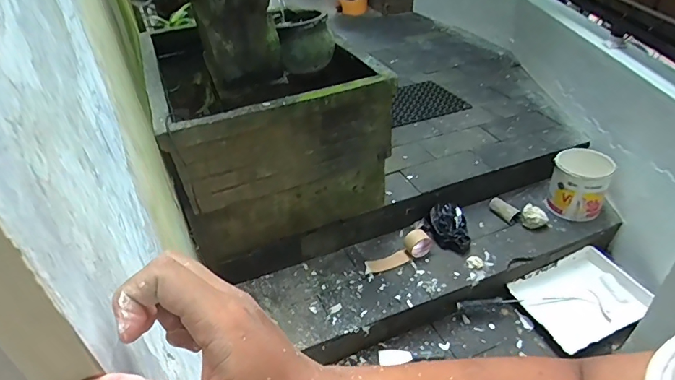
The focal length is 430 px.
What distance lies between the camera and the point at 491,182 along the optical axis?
5.255ft

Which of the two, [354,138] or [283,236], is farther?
[283,236]

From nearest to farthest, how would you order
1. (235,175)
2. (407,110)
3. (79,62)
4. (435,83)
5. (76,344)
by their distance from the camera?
(76,344), (79,62), (235,175), (407,110), (435,83)

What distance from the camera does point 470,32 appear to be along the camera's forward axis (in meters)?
2.424

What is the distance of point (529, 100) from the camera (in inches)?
74.80

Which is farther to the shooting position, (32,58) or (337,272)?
(337,272)

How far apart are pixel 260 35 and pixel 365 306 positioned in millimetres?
809

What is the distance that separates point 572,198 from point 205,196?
3.985 feet

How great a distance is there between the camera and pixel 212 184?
1.077 meters

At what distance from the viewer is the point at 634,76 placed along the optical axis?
4.525 ft

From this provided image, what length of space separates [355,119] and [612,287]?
1010 mm

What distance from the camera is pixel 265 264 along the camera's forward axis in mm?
1364

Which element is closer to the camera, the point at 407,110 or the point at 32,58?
the point at 32,58

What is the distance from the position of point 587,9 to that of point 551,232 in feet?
3.176

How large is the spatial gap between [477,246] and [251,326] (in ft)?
4.309

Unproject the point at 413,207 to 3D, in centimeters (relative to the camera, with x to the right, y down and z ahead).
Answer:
(26.5, 6.2, 150.4)

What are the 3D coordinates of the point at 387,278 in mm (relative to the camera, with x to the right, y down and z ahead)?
(154, 276, 1348)

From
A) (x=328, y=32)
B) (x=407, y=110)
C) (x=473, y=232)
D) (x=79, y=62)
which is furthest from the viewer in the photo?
(x=407, y=110)

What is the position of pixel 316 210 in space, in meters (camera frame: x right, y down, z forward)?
(-0.063, 0.063, 1.314)

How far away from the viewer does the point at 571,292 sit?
1394 mm

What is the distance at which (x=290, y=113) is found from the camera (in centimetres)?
105.6

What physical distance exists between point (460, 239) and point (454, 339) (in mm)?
318

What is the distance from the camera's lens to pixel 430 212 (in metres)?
1.504
